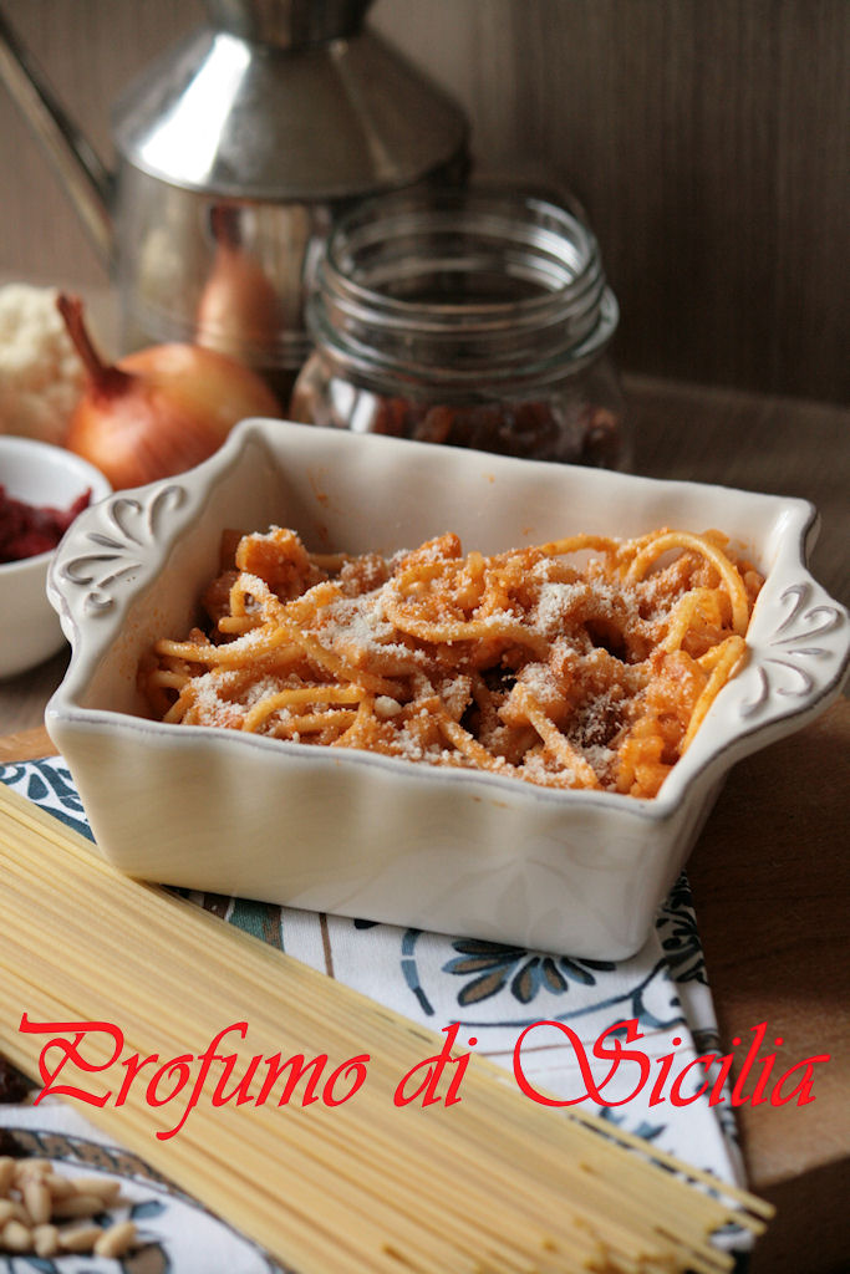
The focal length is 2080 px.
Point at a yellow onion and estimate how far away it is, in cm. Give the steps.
Location: (156, 407)
Edges: (79, 404), (278, 407)
Size in the image = sqrt((278 - 79)**2 + (407 - 404)**2) = 199 px
Real size ~ 7.0 cm
Distance from the camera = focal length * real size / size in the image = 2080 * 7.0 / 199 = 73.2 cm
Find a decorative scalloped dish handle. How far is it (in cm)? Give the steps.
Location: (111, 551)
Edges: (57, 611), (176, 482)
Size in the image = sqrt((176 - 57)**2 + (611 - 482)**2) = 176 px
Real size ~ 4.9 cm
Distance from the camera = focal length * real size / size in the image = 2080 * 4.9 / 176 = 57.9 cm
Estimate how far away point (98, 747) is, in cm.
53.0
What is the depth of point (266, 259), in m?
0.749
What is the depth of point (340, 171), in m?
0.736
